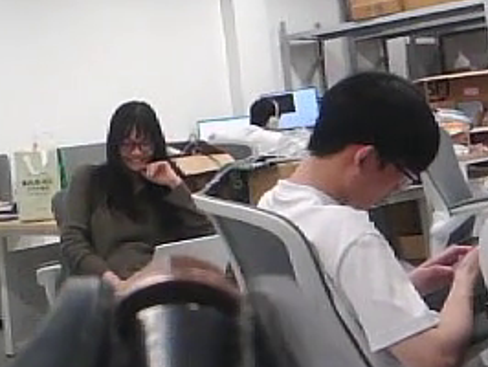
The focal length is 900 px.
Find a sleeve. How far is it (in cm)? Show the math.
Pixel: (389, 307)
Edge pixels: (356, 236), (406, 337)
Span in pixels = √((406 − 356)² + (337 − 236)²) = 113 px
Physical span ≈ 20.0 cm
Distance from the camera = focal length × physical span / span in pixels = 900 × 20.0 / 113 = 159.3 cm
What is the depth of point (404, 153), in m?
1.824
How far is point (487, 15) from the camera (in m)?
7.103
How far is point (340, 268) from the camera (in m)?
1.714
